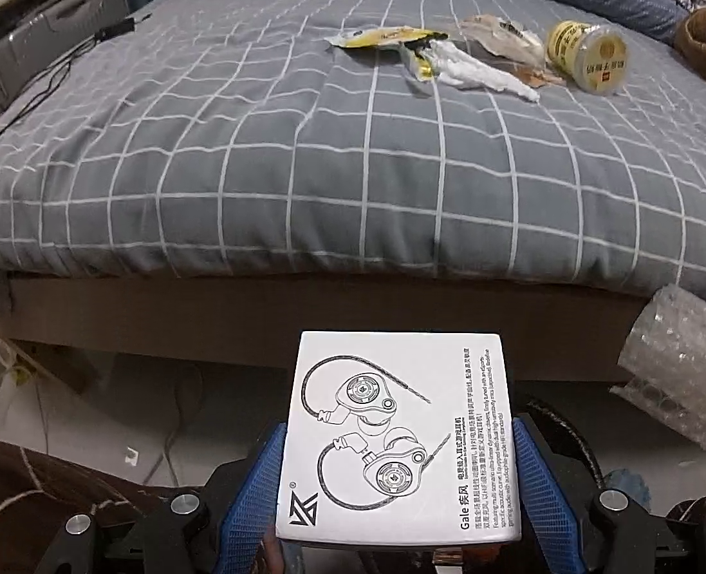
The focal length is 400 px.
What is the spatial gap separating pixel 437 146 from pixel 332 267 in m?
0.108

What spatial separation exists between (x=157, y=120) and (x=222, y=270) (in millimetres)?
139

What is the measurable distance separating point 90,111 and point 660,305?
46.8 cm

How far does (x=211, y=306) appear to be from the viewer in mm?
353

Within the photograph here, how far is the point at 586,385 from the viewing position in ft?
2.133

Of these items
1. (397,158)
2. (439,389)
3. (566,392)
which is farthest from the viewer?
(566,392)

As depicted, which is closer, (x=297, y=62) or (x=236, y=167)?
(x=236, y=167)

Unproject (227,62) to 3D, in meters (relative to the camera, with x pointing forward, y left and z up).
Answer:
(0.341, 0.131, 0.227)

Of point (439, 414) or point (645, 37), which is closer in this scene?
point (439, 414)

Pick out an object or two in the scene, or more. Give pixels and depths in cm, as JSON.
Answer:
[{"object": "grey checked bed", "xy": [401, 163], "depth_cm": 24.3}, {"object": "yellow wrapper", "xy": [382, 37], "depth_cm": 32.5}, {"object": "white earphone box", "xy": [398, 433], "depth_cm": 10.8}, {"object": "yellow tub", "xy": [588, 57], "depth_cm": 30.0}]

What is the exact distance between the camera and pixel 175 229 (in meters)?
0.262

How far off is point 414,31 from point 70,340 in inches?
22.83

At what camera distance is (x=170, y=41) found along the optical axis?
1.441 feet

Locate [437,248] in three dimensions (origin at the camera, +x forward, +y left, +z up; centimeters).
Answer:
(24.6, -5.3, 2.4)

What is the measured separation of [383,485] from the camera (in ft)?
0.323

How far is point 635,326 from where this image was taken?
13.1cm

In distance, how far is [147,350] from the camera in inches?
17.87

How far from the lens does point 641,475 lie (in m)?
0.529
